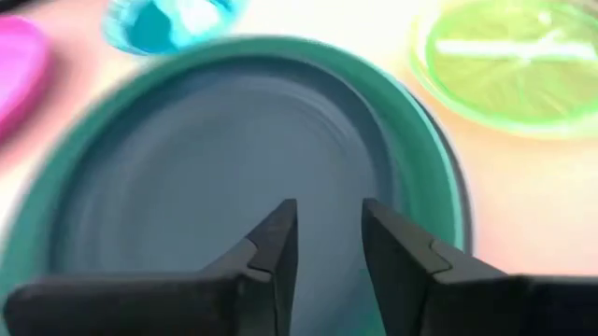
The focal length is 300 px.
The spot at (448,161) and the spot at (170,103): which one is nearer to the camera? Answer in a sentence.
In the depth comparison of the spot at (448,161) and the spot at (170,103), the closer one is the spot at (448,161).
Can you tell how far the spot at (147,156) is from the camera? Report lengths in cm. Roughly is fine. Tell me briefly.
The scene depth at the spot at (147,156) is 21 cm.
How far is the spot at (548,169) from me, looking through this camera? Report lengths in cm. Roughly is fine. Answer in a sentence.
From the lens, the spot at (548,169) is about 18 cm away.
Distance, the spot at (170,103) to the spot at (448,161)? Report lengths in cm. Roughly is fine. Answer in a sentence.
The actual distance between the spot at (170,103) and the spot at (448,161) is close to 19 cm.
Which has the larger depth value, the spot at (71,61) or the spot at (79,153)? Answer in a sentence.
Comparing the spot at (79,153) and the spot at (71,61), the more distant object is the spot at (71,61).
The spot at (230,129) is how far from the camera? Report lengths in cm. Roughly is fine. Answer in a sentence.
The spot at (230,129) appears at a camera distance of 21 cm.
